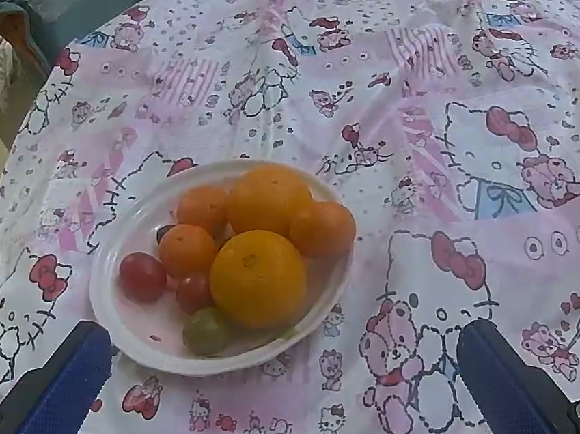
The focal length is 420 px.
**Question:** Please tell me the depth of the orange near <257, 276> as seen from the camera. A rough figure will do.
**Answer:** About 25 cm.

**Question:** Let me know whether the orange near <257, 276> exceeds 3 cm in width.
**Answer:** Yes.

